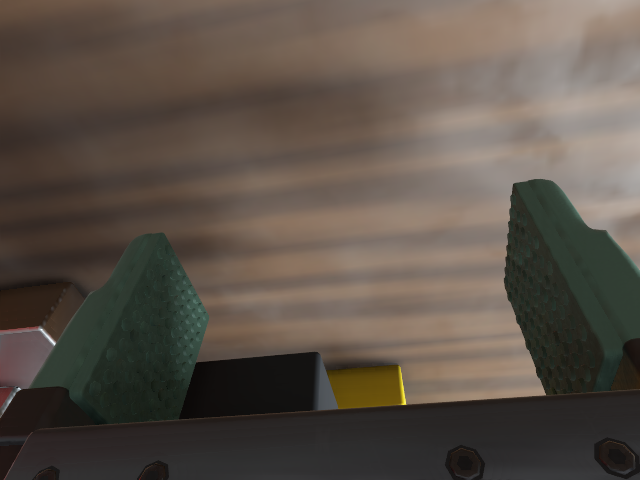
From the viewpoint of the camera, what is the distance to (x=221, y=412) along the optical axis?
13.4 cm

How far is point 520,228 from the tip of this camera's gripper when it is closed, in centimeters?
5.0

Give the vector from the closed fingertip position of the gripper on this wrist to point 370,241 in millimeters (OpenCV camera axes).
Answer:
(16, -5, 61)

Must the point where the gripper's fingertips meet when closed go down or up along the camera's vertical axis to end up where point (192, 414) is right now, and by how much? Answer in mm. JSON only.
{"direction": "down", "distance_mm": 48}

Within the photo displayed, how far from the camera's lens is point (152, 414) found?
0.11 metres

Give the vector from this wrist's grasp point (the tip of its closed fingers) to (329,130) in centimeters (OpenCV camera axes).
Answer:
(-0.2, -4.5, 2.9)

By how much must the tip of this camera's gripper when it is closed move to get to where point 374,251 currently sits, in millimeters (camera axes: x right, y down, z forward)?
(18, -1, 65)

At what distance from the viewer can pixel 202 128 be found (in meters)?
0.16

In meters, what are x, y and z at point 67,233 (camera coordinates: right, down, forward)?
(-0.112, -0.003, 0.197)

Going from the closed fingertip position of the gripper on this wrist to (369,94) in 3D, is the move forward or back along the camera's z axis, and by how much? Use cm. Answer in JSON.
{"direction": "forward", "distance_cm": 2.0}

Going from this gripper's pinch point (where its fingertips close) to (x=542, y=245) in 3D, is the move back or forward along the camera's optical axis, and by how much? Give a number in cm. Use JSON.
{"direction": "back", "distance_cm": 3.6}

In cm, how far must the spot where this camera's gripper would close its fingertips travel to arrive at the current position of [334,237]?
6.1

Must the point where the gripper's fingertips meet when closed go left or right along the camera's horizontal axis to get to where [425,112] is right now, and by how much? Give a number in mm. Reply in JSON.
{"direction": "right", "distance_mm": 31}

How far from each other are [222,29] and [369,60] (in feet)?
0.16

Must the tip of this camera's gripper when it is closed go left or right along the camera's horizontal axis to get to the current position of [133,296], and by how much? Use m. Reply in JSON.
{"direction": "left", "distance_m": 0.051}

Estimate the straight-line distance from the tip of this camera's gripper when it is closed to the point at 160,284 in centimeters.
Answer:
5.0

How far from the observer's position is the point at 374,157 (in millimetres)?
166

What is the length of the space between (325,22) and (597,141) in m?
0.10

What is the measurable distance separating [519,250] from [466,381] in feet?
0.55

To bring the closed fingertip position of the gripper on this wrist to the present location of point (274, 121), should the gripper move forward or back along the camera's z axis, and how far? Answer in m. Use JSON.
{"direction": "forward", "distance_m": 0.028}
